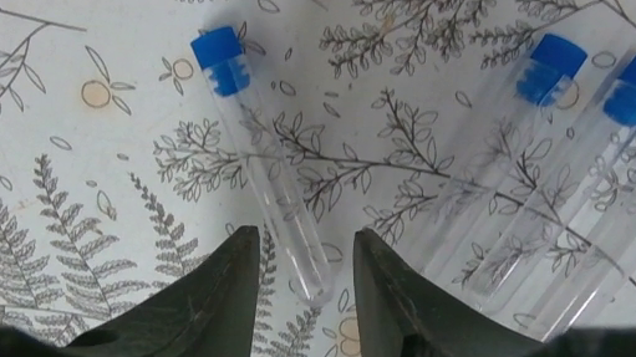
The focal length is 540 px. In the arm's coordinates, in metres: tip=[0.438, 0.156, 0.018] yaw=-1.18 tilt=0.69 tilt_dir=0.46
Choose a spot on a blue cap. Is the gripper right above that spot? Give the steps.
Blue cap: at (217, 47)
Where the gripper would land: (309, 225)
Error right in the picture ≈ -0.023 m
Error up in the picture ≈ 0.052 m
Picture right, in the arm's axes = (cos(yaw), sin(yaw)) = (cos(-1.18), sin(-1.18)) = (0.381, -0.925)
Picture up, in the arm's axes = (-sin(yaw), cos(yaw)) = (0.925, 0.381)
Move = error right · picture right + error up · picture up = -0.023 · (0.381, -0.925) + 0.052 · (0.925, 0.381) = (0.039, 0.041) m
New position = tip + move = (0.438, 0.156) + (0.039, 0.041) = (0.477, 0.197) m
Length of the move = √(0.039² + 0.041²) = 0.057 m
Lined up (within 0.02 m)? 0.057 ≥ 0.02, so no
